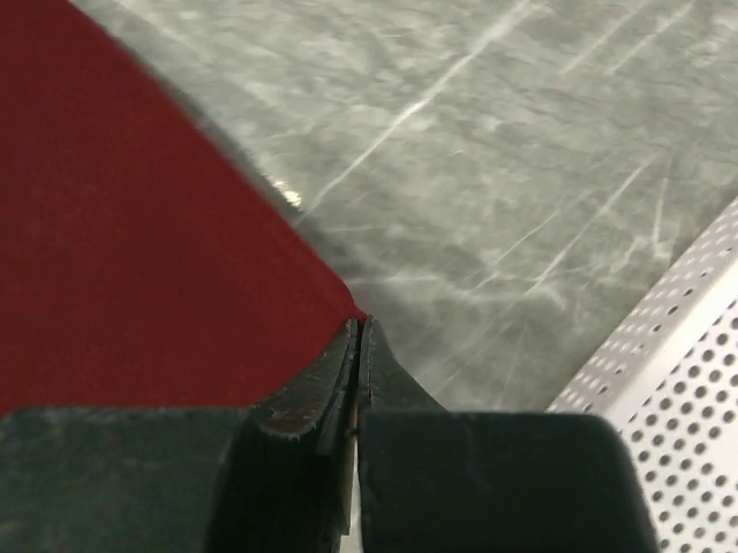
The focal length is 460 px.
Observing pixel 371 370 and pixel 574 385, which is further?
pixel 574 385

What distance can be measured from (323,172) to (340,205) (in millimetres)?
21

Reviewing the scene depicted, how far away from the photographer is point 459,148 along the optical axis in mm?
250

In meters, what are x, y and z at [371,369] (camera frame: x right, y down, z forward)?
(-0.001, 0.021, 0.100)

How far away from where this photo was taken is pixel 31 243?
0.251 metres

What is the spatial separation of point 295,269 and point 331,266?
20 millimetres

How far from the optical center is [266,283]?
252 millimetres

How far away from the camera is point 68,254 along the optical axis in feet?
0.824

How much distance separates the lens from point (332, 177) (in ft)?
0.818

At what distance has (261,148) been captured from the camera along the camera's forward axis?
248 millimetres

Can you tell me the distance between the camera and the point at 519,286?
252 millimetres

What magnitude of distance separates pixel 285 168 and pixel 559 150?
0.499ft

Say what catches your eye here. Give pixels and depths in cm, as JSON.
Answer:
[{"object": "cloth", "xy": [128, 230], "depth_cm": 25.1}]

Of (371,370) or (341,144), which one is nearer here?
(371,370)

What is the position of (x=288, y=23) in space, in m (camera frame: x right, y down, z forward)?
(-0.049, -0.137, 0.247)

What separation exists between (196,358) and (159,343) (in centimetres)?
2.2

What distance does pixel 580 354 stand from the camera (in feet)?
0.834
